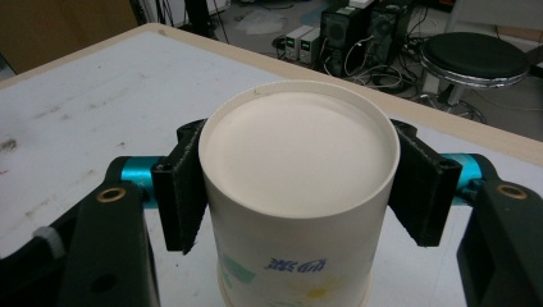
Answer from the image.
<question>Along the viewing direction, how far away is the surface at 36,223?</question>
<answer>about 11.0 in</answer>
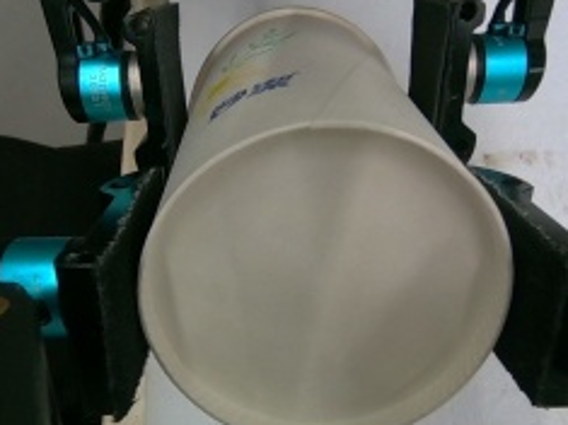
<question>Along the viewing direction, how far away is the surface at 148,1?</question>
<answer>about 10.5 in</answer>
